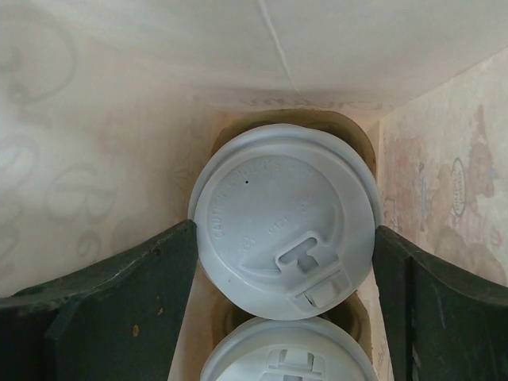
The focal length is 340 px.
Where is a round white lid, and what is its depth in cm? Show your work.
Position in the image: (285, 213)
Opposite edges: (260, 316), (306, 129)
Size in the image = sqrt((306 - 260)^2 + (316 - 129)^2) = 193 px
Actual size ≈ 7.8 cm
Depth = focal length * actual size / size in the image = 340 * 7.8 / 193 = 13.7 cm
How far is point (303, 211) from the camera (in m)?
0.137
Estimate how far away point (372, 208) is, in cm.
13.8
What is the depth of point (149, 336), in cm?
10.2
